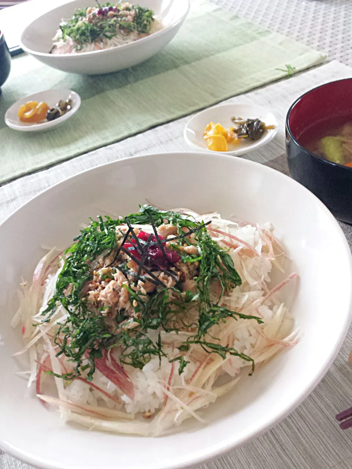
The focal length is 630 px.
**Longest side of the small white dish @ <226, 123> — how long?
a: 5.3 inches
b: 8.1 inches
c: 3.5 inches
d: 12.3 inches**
c: 3.5 inches

